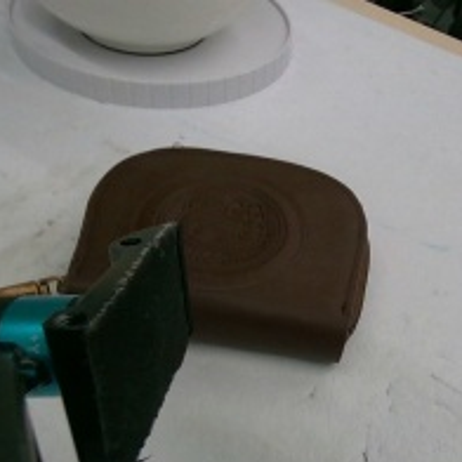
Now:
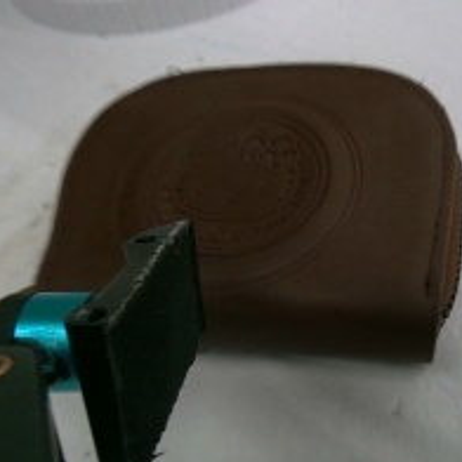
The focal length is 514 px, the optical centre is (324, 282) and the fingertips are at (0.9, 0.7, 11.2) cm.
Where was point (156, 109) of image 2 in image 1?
[163, 169]
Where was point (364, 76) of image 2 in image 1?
[311, 175]
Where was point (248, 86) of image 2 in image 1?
[232, 166]
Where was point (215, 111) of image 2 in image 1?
[208, 179]
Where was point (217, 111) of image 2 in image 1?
[209, 179]
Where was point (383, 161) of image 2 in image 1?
[321, 230]
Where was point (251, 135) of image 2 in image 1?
[233, 199]
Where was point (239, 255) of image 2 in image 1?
[221, 274]
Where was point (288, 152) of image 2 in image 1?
[259, 214]
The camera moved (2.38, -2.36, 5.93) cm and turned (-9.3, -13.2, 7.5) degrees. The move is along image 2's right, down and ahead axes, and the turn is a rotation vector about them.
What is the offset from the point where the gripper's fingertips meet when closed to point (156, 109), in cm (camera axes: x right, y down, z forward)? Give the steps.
In image 1: (163, 169)
Lens distortion: small
With the camera's turn undone = (163, 169) rotated by (9.3, 13.2, -7.5) degrees = (263, 100)
Shift in x = 263 − 156 = 107 px
Pixels from centre = 263 − 324 = -61 px
Depth = (focal length × move right − pixels from centre × move ahead) ÷ shift = (514 × 2.38 − (-61) × 5.93) ÷ 107 = (1223.32 − (-361.73)) ÷ 107 = 1585.05 ÷ 107 = 14.8 cm
Right of the camera = (x − centre x) × depth ÷ focal length = (156 − 324) × 14.8 ÷ 514 = -4.8 cm
Down from the camera = (y − centre y) × depth ÷ focal length = (109 − 282) × 14.8 ÷ 514 = -5.0 cm
Offset = (right, down, depth) − fingertips = (-4.8, -5.0, 14.8) − (0.9, 0.7, 11.2) = (-5.7, -5.7, 3.6) cm
Between the fingers? no
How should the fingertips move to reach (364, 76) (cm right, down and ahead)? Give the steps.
In image 1: (311, 175)
Lens distortion: small
With the camera's turn undone = (311, 175) rotated by (9.3, 13.2, -7.5) degrees = (412, 76)
Shift in x = 412 − 364 = 48 px
Pixels from centre = 412 − 324 = 88 px
Depth = (focal length × move right − pixels from centre × move ahead) ÷ shift = (514 × 2.38 − 88 × 5.93) ÷ 48 = (1223.32 − 521.84) ÷ 48 = 701.48 ÷ 48 = 14.6 cm
Right of the camera = (x − centre x) × depth ÷ focal length = (364 − 324) × 14.6 ÷ 514 = 1.1 cm
Down from the camera = (y − centre y) × depth ÷ focal length = (76 − 282) × 14.6 ÷ 514 = -5.9 cm
Offset = (right, down, depth) − fingertips = (1.1, -5.9, 14.6) − (0.9, 0.7, 11.2) = (0.2, -6.6, 3.4) cm
Between the fingers? no
